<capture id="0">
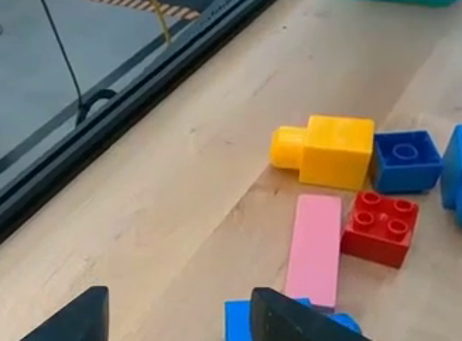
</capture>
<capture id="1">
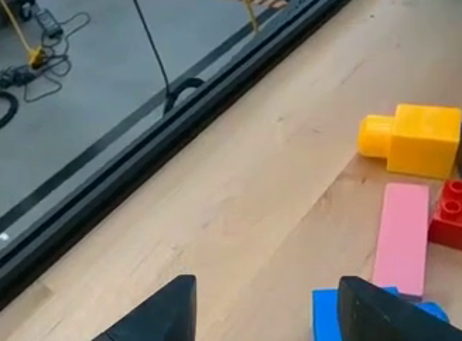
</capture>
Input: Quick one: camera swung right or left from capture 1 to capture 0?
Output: right
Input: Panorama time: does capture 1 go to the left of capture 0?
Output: yes
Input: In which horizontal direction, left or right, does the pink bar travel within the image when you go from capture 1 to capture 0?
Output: left
